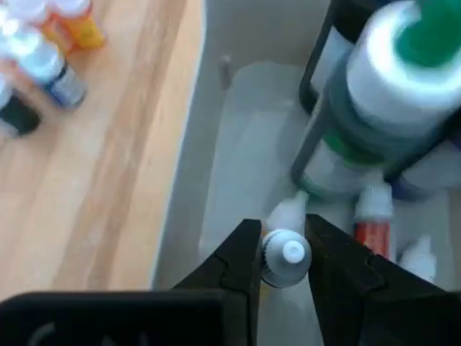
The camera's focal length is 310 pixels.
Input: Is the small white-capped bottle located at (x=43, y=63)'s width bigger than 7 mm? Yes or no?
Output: yes
